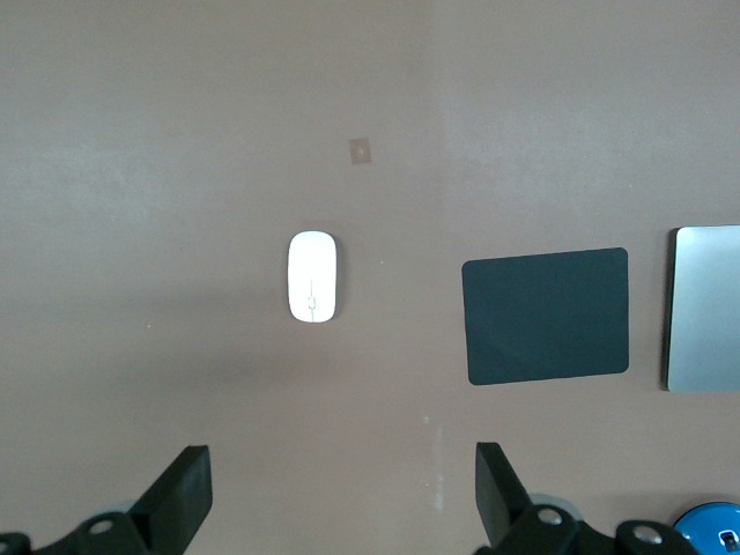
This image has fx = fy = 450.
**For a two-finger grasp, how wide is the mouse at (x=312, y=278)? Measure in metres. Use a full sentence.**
Side to side, the width of the mouse at (x=312, y=278) is about 0.061 metres.

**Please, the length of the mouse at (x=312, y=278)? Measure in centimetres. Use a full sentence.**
The maximum extent of the mouse at (x=312, y=278) is roughly 11.0 centimetres.

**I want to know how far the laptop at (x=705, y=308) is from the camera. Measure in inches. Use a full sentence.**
The depth of the laptop at (x=705, y=308) is 21.8 inches.

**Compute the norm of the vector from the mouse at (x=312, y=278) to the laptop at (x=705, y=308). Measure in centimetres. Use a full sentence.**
A straight line from the mouse at (x=312, y=278) to the laptop at (x=705, y=308) would be 49.1 centimetres long.

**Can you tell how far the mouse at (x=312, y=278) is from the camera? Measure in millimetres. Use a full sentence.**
The mouse at (x=312, y=278) has a depth from the camera of 545 millimetres.

